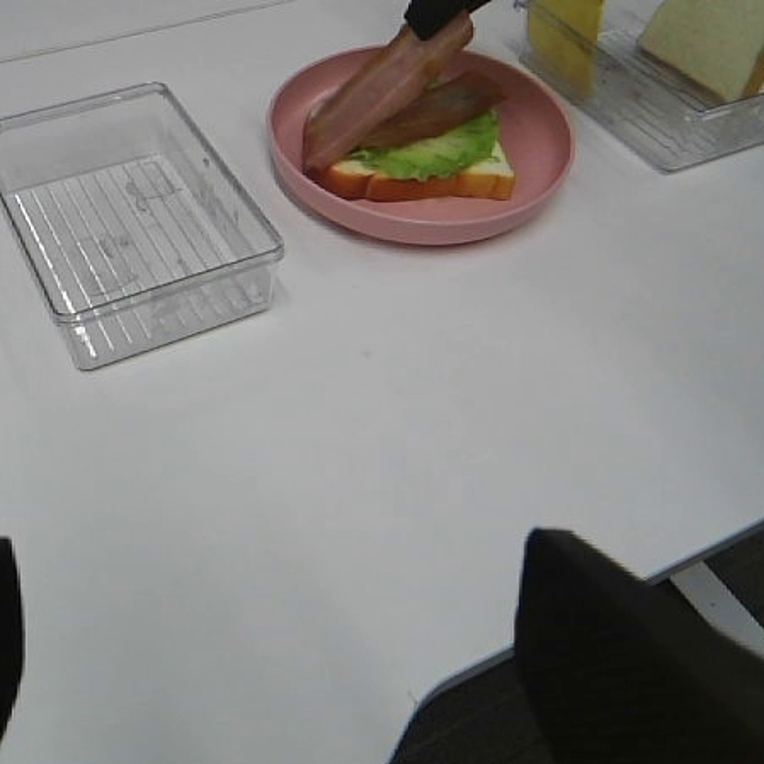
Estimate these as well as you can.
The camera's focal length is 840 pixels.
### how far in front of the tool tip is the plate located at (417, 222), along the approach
0.414 meters.

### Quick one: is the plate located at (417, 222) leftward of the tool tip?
No.

